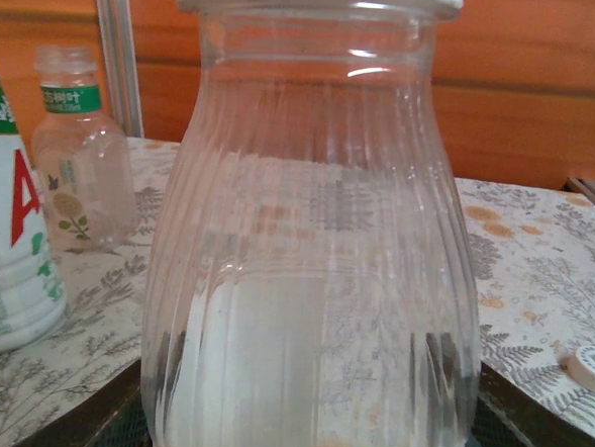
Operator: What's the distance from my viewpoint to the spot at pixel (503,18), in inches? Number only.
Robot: 20.0
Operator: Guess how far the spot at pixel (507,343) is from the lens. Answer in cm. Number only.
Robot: 26.1
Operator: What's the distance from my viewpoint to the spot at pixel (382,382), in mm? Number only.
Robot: 64
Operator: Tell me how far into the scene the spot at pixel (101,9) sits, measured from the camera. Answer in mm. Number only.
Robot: 617
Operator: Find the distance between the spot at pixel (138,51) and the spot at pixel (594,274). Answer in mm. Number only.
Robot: 698
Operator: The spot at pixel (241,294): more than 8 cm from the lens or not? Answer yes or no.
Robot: No.
